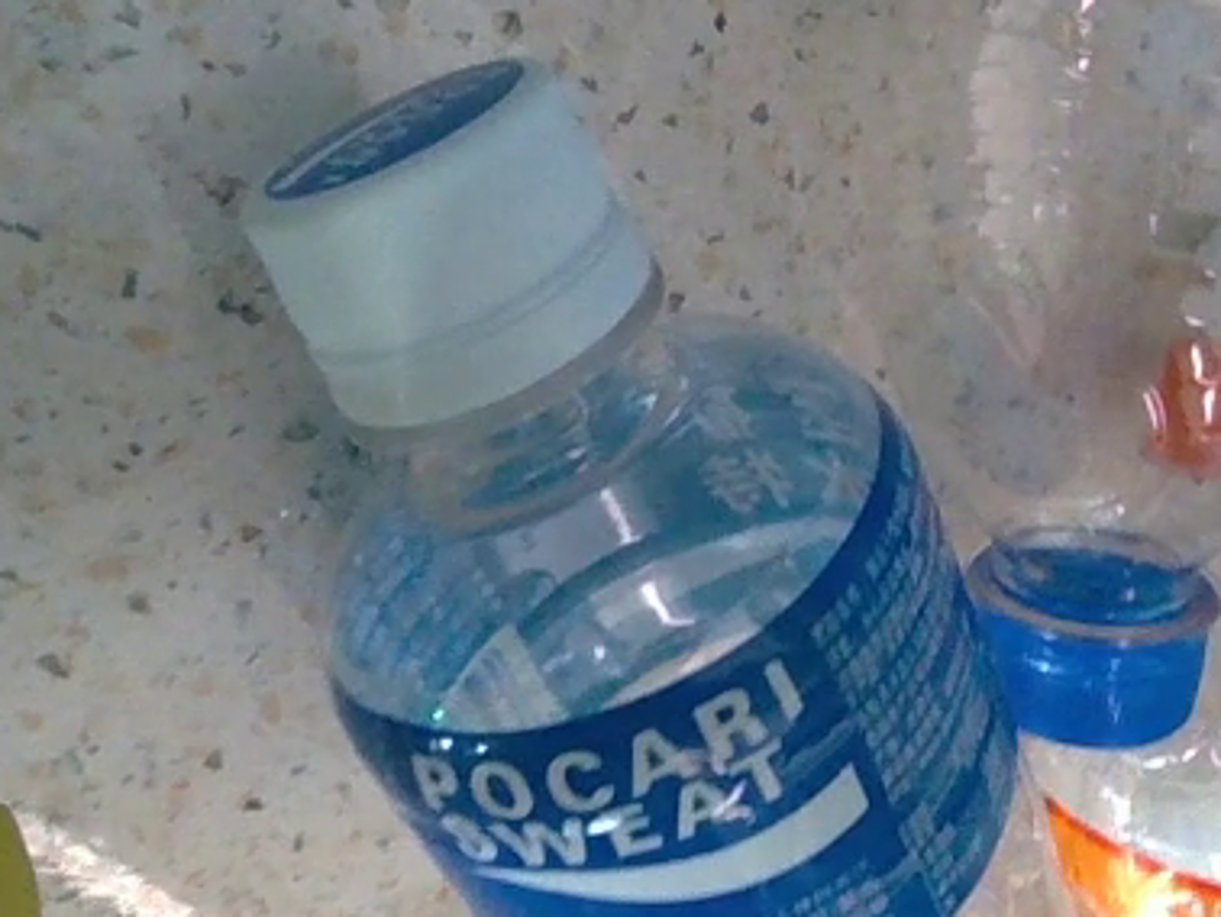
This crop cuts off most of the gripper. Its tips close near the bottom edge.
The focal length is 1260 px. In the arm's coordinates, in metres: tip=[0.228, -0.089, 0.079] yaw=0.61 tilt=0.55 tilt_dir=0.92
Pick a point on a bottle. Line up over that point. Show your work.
Bottle: at (670, 689)
Where the gripper would land: (566, 782)
Gap right in the picture: about 0.008 m
Gap up in the picture: about 0.008 m
Picture right, in the arm's axes = (cos(yaw), sin(yaw)) = (cos(0.61), sin(0.61)) = (0.820, 0.573)
Picture up, in the arm's axes = (-sin(yaw), cos(yaw)) = (-0.573, 0.820)
Move = gap right * picture right + gap up * picture up = 0.008 * (0.820, 0.573) + 0.008 * (-0.573, 0.820) = (0.002, 0.011) m
Target = tip + move = (0.228, -0.089) + (0.002, 0.011) = (0.230, -0.078) m
Length of the move = sqrt(0.002^2 + 0.011^2) = 0.011 m
Lined up before moving (within 0.02 m)? 0.011 < 0.02, so yes
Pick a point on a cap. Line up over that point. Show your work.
Cap: at (1099, 669)
Where the gripper would land: (566, 782)
Gap right in the picture: about 0.081 m
Gap up in the picture: about -0.018 m, ignoring height (the point only appears above the landing spot because of the viewpoint)
Picture right, in the arm's axes = (cos(yaw), sin(yaw)) = (cos(0.61), sin(0.61)) = (0.820, 0.573)
Picture up, in the arm's axes = (-sin(yaw), cos(yaw)) = (-0.573, 0.820)
Move = gap right * picture right + gap up * picture up = 0.081 * (0.820, 0.573) + (-0.018) * (-0.573, 0.820) = (0.077, 0.032) m
Target = tip + move = (0.228, -0.089) + (0.077, 0.032) = (0.305, -0.057) m
Length of the move = sqrt(0.077^2 + 0.032^2) = 0.083 m
Lined up before moving (within 0.02 m)? 0.083 >= 0.02, so no
